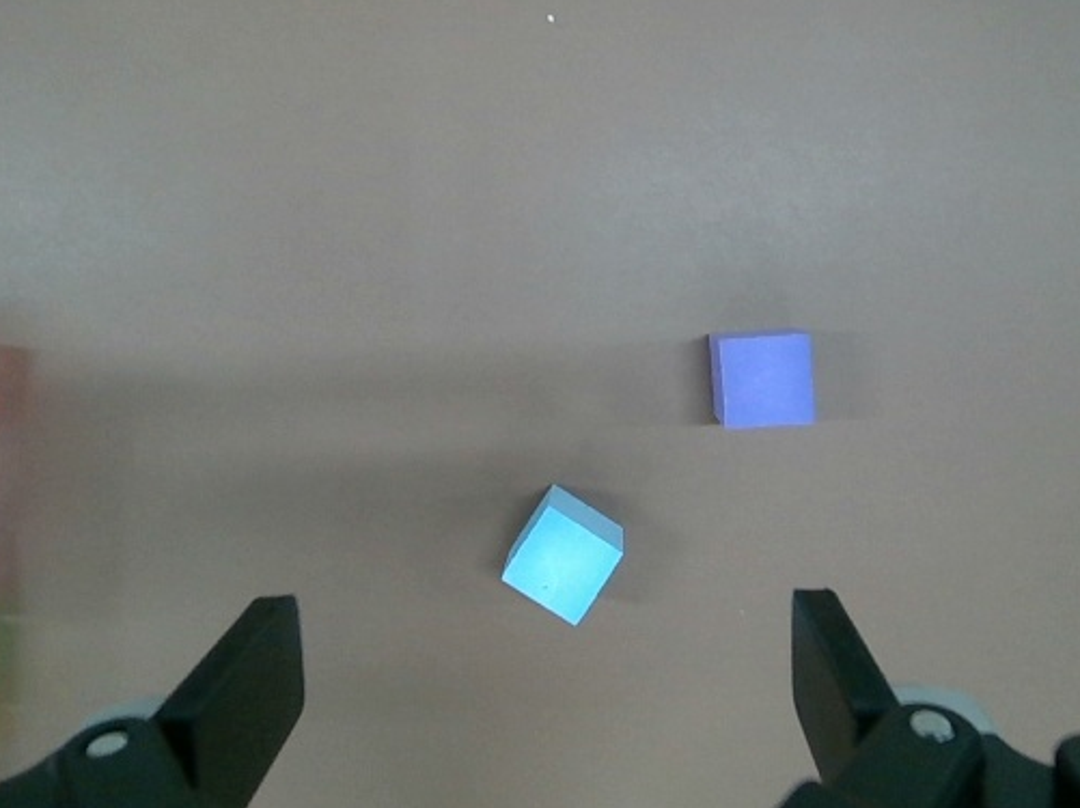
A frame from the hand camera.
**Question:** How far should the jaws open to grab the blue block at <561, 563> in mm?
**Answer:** around 63 mm

